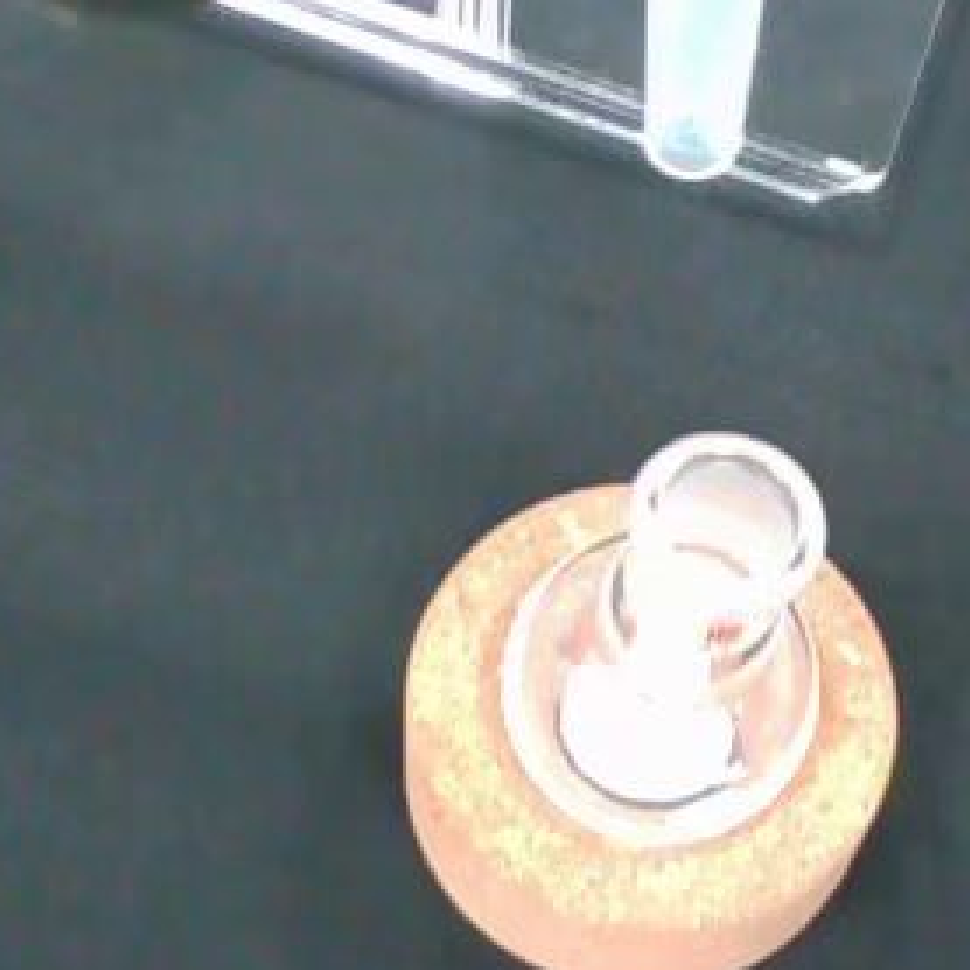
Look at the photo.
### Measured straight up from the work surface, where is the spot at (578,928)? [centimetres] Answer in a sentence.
It's 2.1 centimeters up.

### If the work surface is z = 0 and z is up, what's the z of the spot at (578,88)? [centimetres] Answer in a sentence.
It's 0.0 centimeters up.

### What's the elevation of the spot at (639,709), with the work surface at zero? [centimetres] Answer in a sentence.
It's 3.9 centimeters up.

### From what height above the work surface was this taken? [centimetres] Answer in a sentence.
It's 33.7 centimeters up.

